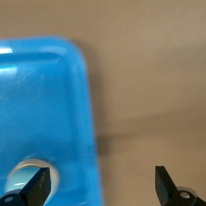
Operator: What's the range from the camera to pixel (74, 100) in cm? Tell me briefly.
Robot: The photo places pixel (74, 100) at a depth of 21.2 centimetres.
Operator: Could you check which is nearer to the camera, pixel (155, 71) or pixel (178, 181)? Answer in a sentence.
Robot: Of pixel (155, 71) and pixel (178, 181), nearest the camera position is pixel (155, 71).
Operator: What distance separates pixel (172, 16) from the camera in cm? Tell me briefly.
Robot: From the lens, pixel (172, 16) is about 22.0 centimetres away.
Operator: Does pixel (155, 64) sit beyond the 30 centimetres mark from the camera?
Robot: No.
